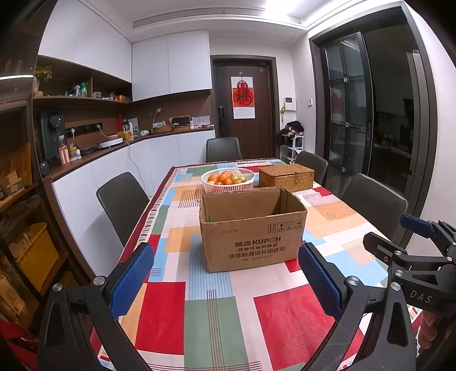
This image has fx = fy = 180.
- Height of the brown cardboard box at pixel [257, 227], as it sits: 5.9 inches
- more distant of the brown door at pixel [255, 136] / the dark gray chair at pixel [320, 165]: the brown door
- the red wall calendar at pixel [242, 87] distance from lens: 88.8 inches
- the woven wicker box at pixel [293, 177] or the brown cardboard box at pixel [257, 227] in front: the brown cardboard box
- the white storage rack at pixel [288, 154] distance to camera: 93.8 inches
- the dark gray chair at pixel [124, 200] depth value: 34.4 inches
